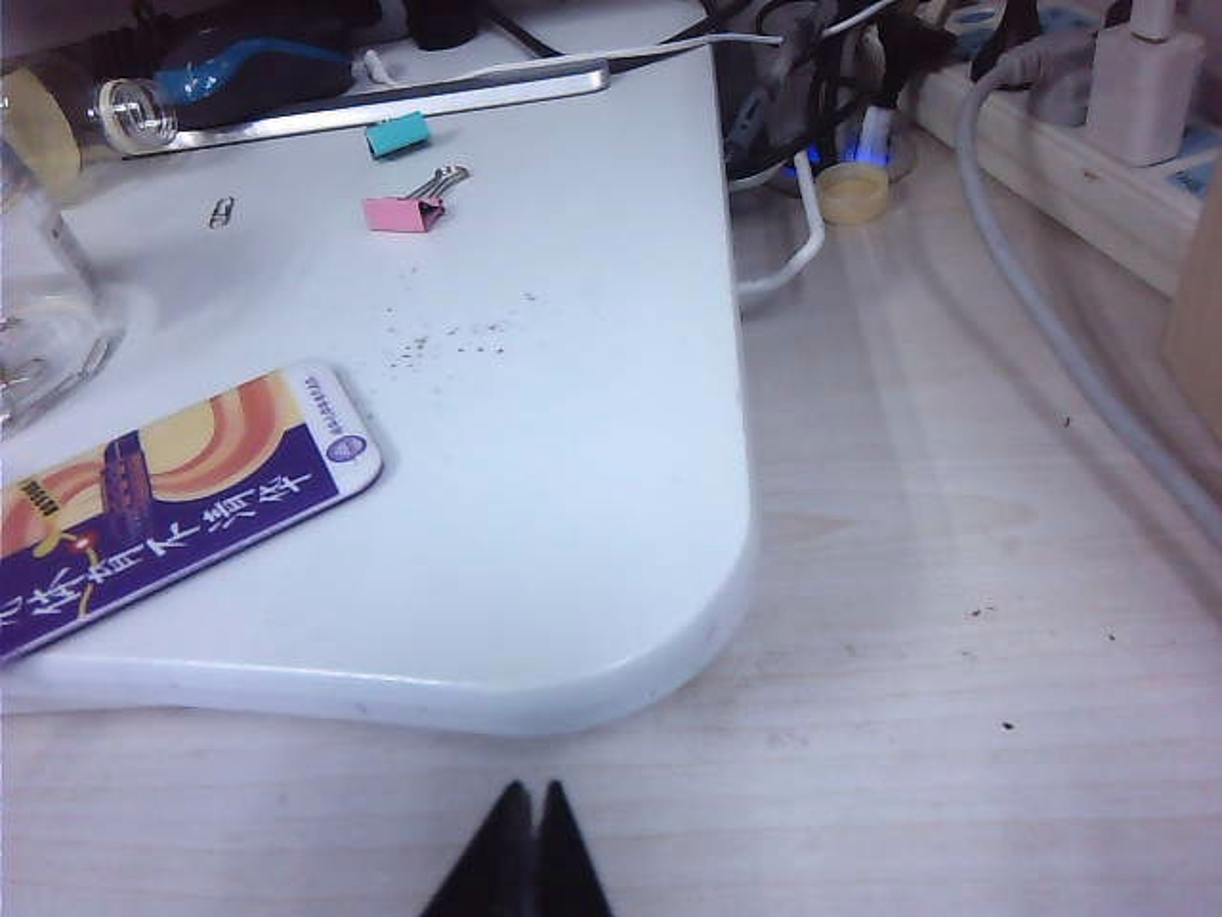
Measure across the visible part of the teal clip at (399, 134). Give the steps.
Physical size: about 2.6 cm
Opposite edges: (369, 145), (427, 125)
Size in pixels = sqrt((427 - 369)^2 + (145 - 125)^2) = 61 px
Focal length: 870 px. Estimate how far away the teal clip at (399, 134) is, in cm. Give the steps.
Distance from the camera = focal length * physical size / size in pixels = 870 * 2.6 / 61 = 37.1 cm
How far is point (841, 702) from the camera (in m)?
0.220
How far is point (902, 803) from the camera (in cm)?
19.9
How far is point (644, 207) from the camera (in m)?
0.309
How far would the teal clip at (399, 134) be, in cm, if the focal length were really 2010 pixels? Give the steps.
Distance from the camera = focal length * physical size / size in pixels = 2010 * 2.6 / 61 = 85.7 cm
